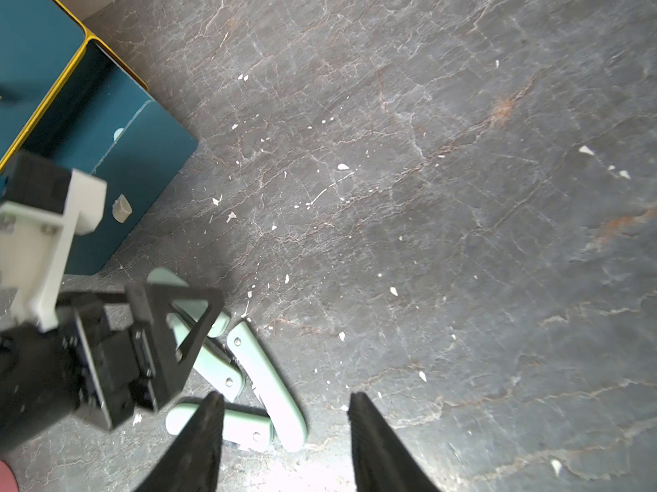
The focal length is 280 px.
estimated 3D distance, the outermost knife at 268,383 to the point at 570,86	299 mm
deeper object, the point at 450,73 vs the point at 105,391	the point at 450,73
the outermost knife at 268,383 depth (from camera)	211 mm
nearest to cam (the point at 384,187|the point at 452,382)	the point at 452,382
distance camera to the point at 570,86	223 mm
